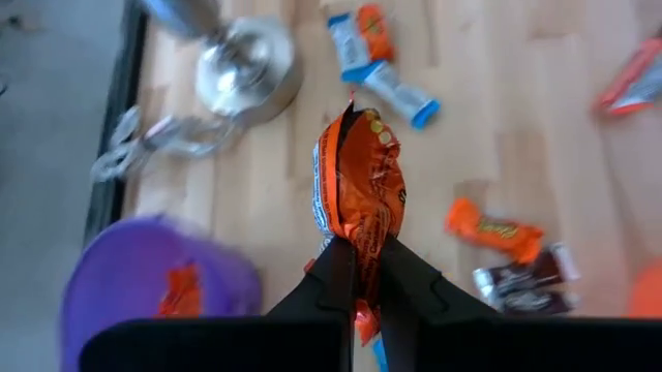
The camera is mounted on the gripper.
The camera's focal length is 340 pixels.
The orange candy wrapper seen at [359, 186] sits 0.102m from the camera.
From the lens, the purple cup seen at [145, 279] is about 0.345m away.
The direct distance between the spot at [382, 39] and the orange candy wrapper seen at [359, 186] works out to 0.310m.
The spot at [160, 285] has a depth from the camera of 0.362m.
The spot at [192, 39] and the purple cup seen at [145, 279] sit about 0.249m from each other.
